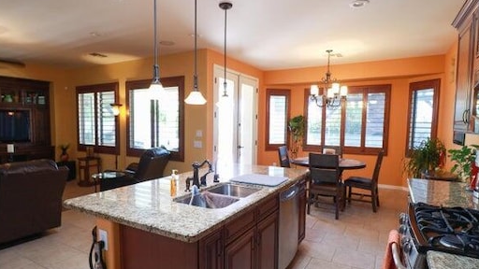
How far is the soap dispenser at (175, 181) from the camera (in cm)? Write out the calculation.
Endpoints: (174, 169), (174, 197)
Physical span: about 22.9 cm
Span in the image = 197 - 169 = 28 px
Focal length: about 280 px
Depth = focal length * physical span / span in the image = 280 * 22.9 / 28 = 229.0 cm
